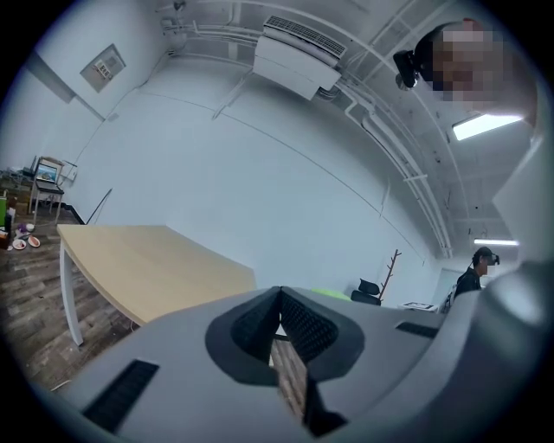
The vector from the surface at (x=180, y=213) to the surface at (x=376, y=179) has a length of 2.5 m.
The z-distance from the camera to the surface at (x=280, y=261) is 1.3 m.
The surface at (x=300, y=240) has a depth from the camera of 1.3 m.
The distance from the camera to the surface at (x=378, y=155) is 1.7 m.
The vector from the surface at (x=338, y=200) to the surface at (x=280, y=261) has a length of 1.0 m.
The surface at (x=338, y=200) has a depth from the camera of 1.4 m.
